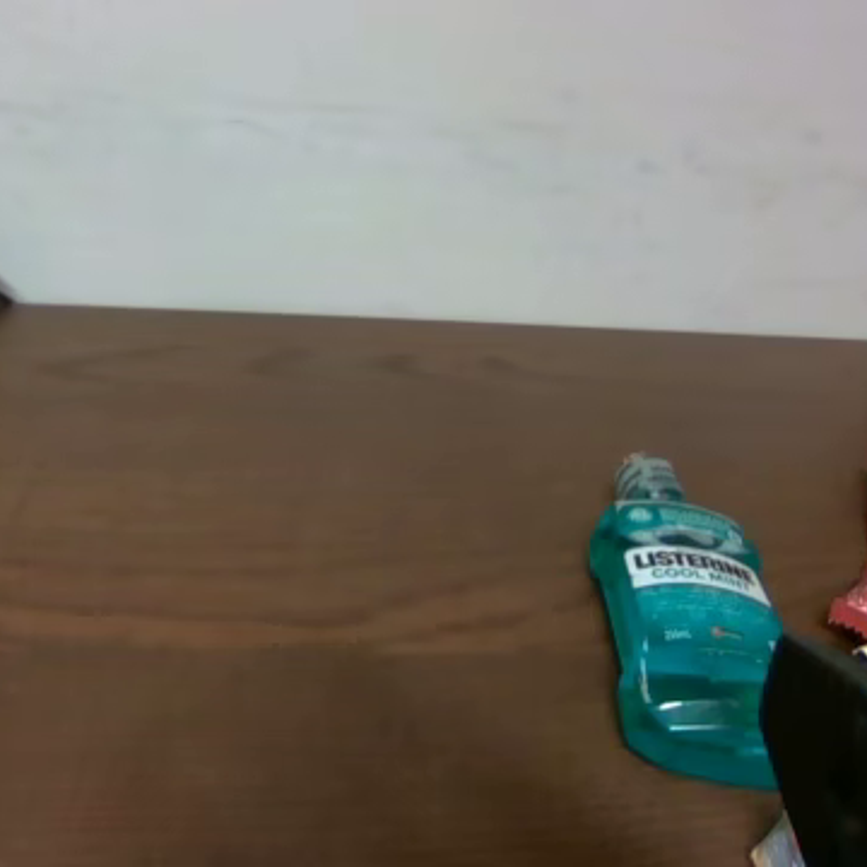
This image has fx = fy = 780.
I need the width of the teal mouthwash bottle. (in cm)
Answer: 6.7cm
